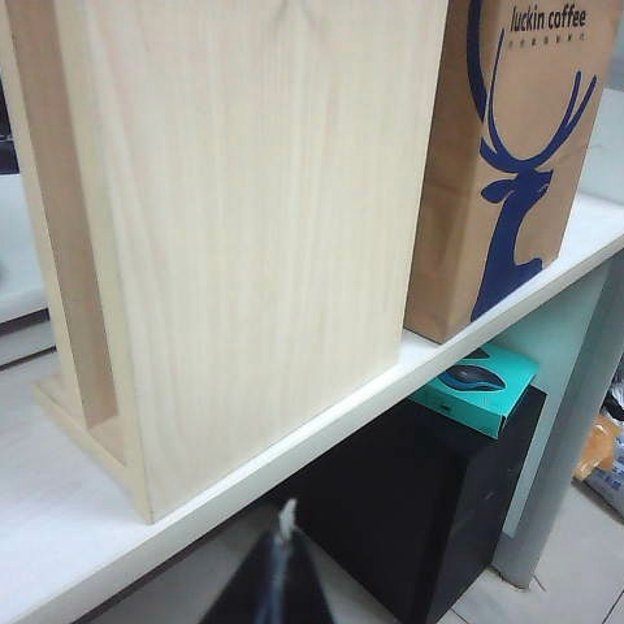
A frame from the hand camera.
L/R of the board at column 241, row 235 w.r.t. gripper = Left.
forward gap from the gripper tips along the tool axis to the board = 17.3 cm.
